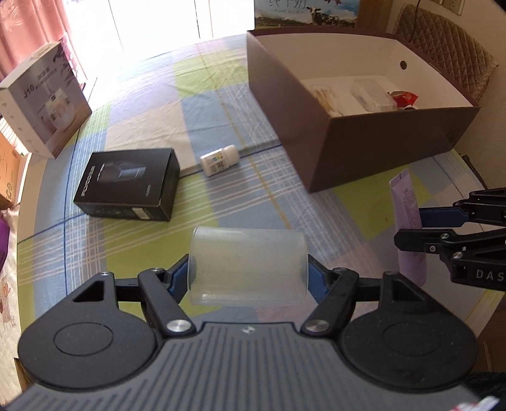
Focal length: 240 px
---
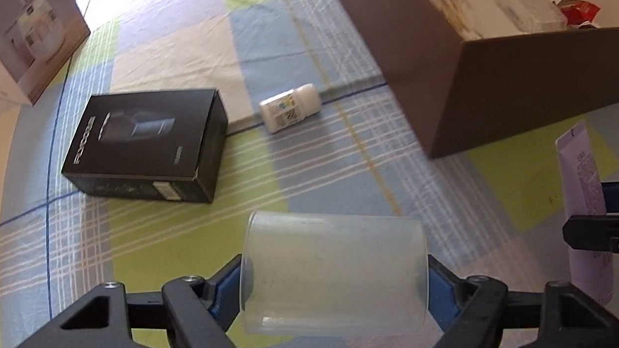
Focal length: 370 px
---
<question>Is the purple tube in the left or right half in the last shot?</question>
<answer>Right.</answer>
